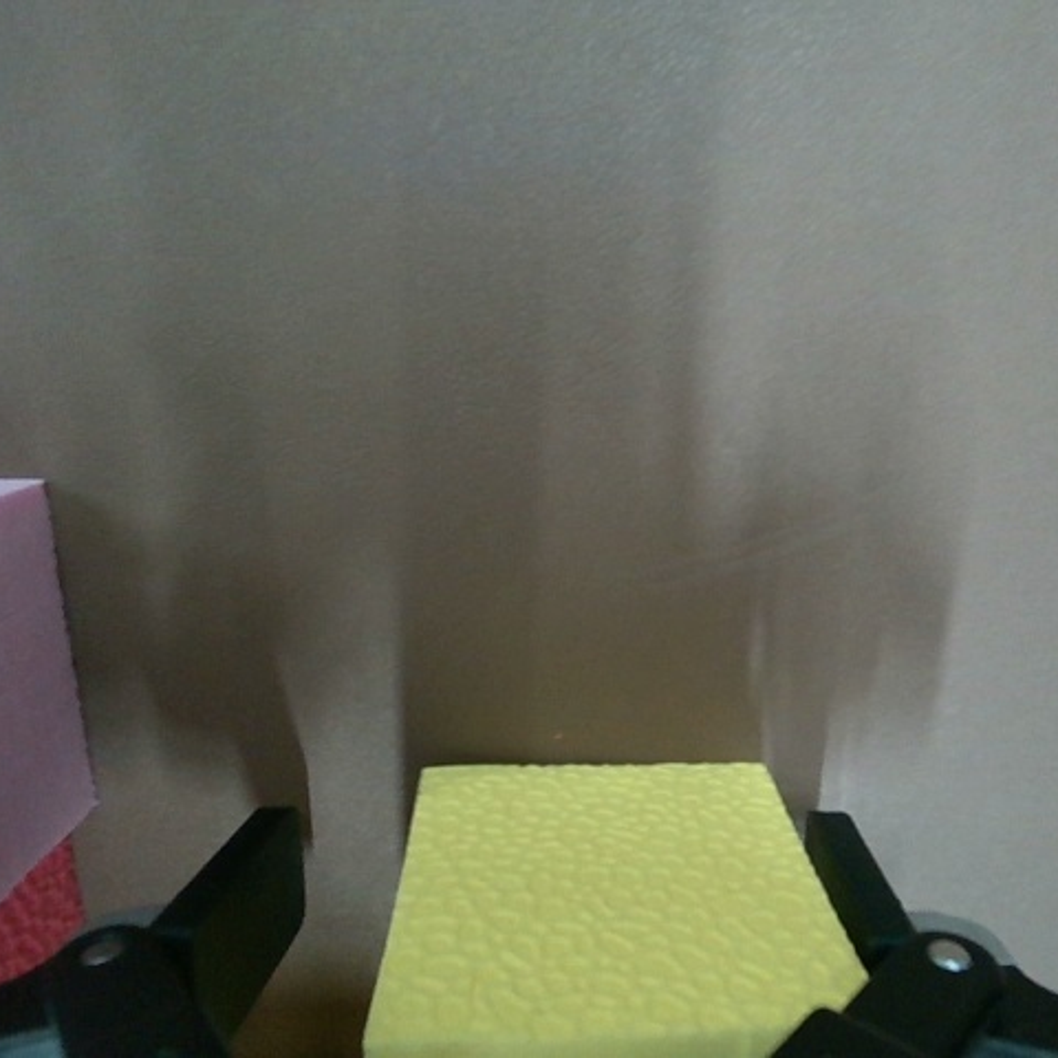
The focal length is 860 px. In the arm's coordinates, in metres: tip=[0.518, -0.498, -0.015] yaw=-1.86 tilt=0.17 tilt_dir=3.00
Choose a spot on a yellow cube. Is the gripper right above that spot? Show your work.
Yellow cube: at (611, 904)
Going straight down, the gripper lands at: (552, 861)
Gap right in the picture ≈ 0.011 m
Gap up in the picture ≈ 0.023 m (as if seen from straight overhead; perspective puts the point's pixel below the landing spot)
Picture right, in the arm's axes = (cos(yaw), sin(yaw)) = (cos(-1.86), sin(-1.86)) = (-0.285, -0.958)
Picture up, in the arm's axes = (-sin(yaw), cos(yaw)) = (0.958, -0.285)
Move = gap right × picture right + gap up × picture up = 0.011 × (-0.285, -0.958) + 0.023 × (0.958, -0.285) = (0.019, -0.017) m
Target = tip + move = (0.518, -0.498) + (0.019, -0.017) = (0.537, -0.515) m
Length of the move = √(0.019² + (-0.017)²) = 0.025 m
Lined up (within 0.02 m)? 0.025 ≥ 0.02, so no
